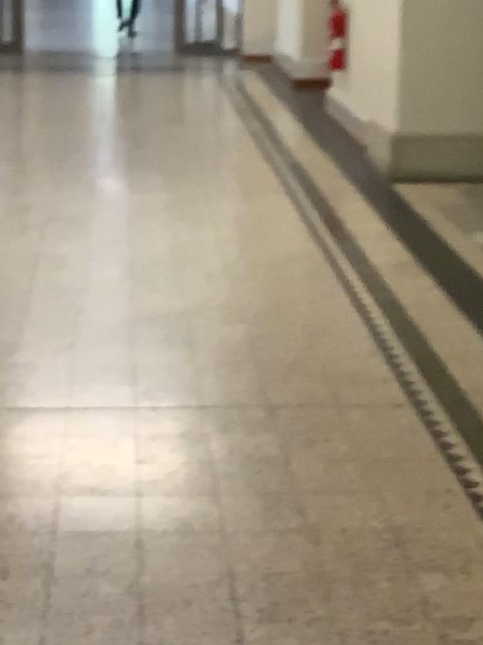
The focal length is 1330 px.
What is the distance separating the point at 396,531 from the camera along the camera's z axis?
10.6 ft

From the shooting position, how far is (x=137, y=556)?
10.1ft

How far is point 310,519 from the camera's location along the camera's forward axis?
10.8ft

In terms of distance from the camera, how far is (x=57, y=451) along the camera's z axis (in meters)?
3.63

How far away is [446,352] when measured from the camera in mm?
4417
